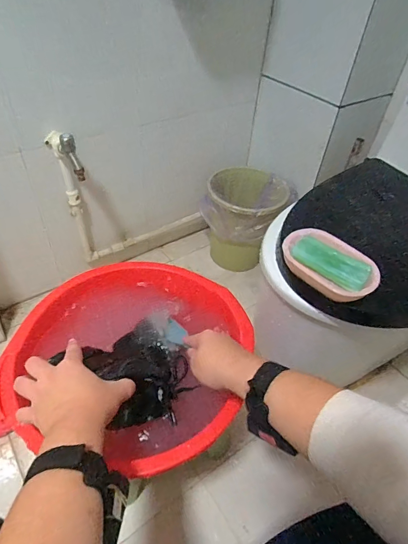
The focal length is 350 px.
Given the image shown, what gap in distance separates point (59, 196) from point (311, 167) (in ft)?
2.38

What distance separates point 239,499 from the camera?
28.57 inches

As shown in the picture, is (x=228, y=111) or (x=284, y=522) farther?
(x=228, y=111)

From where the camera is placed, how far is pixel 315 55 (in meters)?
0.93

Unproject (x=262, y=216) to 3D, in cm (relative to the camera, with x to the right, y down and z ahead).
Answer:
(17.0, -15.9, 101.8)

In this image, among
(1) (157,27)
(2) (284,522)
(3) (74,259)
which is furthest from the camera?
(3) (74,259)

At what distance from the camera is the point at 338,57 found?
875 millimetres

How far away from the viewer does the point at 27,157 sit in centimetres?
80.2

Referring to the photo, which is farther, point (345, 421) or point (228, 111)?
point (228, 111)

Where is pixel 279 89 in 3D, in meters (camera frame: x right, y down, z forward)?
(0.222, -0.540, 1.046)

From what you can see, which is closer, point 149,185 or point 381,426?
point 381,426

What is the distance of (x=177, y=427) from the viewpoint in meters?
0.51

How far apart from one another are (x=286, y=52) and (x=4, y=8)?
697 mm

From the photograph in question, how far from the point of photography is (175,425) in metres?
0.51

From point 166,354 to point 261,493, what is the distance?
1.305ft

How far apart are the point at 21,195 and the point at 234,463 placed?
2.585 ft

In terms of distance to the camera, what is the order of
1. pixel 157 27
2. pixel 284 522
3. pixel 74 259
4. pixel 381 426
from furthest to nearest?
pixel 74 259, pixel 157 27, pixel 284 522, pixel 381 426

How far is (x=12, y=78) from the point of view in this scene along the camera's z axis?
70.6 cm

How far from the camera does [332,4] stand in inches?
33.02

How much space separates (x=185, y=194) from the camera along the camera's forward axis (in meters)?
1.18

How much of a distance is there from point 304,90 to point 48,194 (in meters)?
0.74

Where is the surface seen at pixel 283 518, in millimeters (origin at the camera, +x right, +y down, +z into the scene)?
(157, 485, 694)

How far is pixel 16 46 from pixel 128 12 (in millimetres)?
263
